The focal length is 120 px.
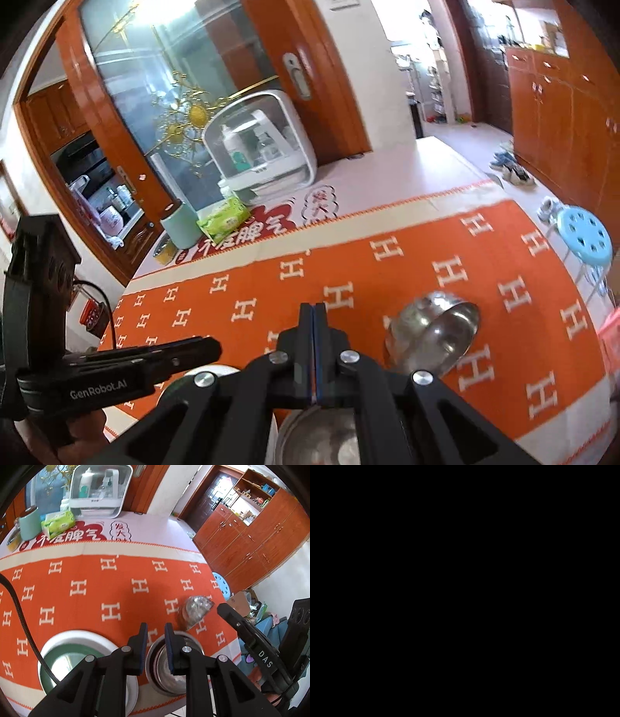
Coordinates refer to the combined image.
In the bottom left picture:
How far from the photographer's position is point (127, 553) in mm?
380

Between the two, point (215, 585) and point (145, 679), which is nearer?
point (145, 679)

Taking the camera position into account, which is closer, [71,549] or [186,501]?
[71,549]

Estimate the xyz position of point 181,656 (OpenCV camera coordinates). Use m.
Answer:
(0.019, 0.042, 0.075)

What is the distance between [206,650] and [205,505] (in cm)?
313.9

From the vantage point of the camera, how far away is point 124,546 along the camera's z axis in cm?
39.1

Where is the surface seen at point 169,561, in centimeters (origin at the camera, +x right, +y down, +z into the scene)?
(5.7, -13.3, 43.7)

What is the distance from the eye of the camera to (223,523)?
1.426 m

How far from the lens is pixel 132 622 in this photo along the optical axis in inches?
11.06

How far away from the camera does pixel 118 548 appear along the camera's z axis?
37.5 centimetres

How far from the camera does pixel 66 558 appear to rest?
283mm

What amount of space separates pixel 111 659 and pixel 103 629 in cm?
20.1

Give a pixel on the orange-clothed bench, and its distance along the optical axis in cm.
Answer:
[93, 589], 28.0 cm

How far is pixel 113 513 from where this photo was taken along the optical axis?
43.0cm

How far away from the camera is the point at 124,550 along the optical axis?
381 millimetres

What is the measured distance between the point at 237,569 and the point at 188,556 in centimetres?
140.2

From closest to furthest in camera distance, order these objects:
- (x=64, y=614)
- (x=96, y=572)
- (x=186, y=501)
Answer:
(x=64, y=614) → (x=96, y=572) → (x=186, y=501)

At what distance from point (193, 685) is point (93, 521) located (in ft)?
1.976
